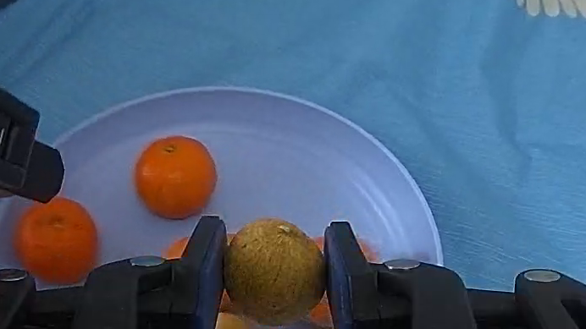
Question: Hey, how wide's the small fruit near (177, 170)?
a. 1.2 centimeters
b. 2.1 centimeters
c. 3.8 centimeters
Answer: c

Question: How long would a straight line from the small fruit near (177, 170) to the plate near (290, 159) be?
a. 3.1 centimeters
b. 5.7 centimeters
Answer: b

